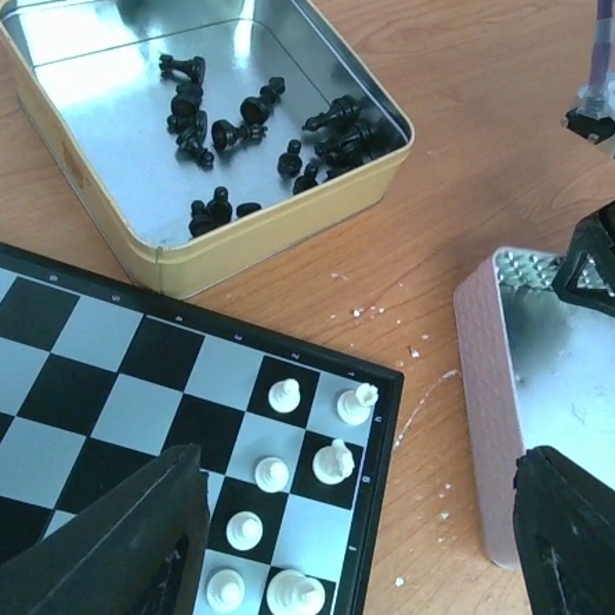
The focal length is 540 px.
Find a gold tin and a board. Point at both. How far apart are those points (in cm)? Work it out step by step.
Gold tin: pixel (332, 213), depth ≈ 33.2 cm
Board: pixel (83, 394), depth ≈ 25.0 cm
Gap in the image plane ≈ 14.7 cm
Depth gap = 33.2 − 25.0 = 8.2 cm
Straight-line distance = √(gap in the image plane² + depth gap²) = √(14.7² + 8.2²) = 16.8 cm
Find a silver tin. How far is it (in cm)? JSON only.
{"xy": [487, 422], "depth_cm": 29.7}
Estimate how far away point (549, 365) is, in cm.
35.2
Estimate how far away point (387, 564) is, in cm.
27.1
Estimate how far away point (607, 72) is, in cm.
28.4
